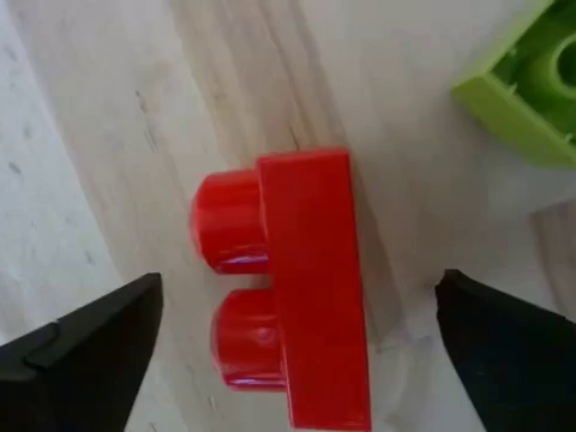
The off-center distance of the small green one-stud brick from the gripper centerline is 2 inches to the right.
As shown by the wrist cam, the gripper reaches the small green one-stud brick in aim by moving up.
